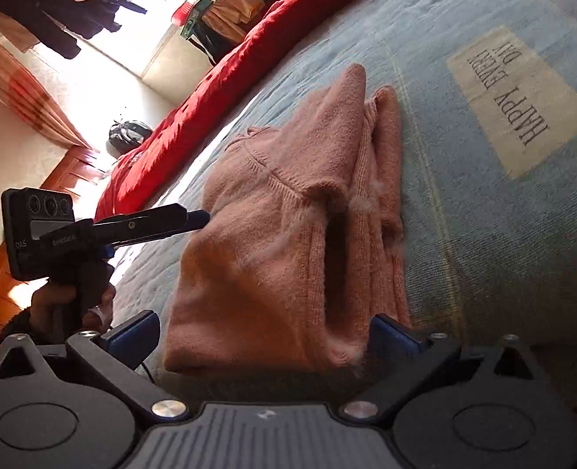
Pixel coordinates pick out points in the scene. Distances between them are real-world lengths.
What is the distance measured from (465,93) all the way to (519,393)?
0.23 metres

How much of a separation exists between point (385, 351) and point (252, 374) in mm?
102

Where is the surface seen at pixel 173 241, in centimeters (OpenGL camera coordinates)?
(-20.9, -1.3, -56.9)

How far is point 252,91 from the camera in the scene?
83.3 cm

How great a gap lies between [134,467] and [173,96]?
314.3 centimetres

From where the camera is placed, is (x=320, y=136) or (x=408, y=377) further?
(x=320, y=136)

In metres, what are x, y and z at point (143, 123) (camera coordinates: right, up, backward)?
(-1.064, 0.833, -2.151)

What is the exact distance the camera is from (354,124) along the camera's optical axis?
8.78 inches

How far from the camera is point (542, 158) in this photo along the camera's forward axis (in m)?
0.14

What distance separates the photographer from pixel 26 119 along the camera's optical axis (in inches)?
59.30

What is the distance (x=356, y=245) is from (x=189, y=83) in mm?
2893

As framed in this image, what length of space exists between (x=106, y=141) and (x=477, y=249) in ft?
7.87

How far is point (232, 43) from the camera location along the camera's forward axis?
1.76 m

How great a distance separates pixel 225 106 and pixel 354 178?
2.609 feet

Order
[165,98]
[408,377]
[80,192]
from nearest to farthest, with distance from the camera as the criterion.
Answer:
[408,377], [80,192], [165,98]

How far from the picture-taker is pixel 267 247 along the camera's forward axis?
0.19 meters

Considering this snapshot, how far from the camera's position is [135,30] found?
2188 millimetres

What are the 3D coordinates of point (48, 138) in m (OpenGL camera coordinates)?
(-1.542, 0.636, -1.628)

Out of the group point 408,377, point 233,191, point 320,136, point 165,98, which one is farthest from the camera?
point 165,98

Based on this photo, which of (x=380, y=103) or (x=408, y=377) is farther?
(x=380, y=103)

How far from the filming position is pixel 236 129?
2.280 ft

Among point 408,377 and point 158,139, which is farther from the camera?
point 158,139

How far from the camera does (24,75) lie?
53.80 inches
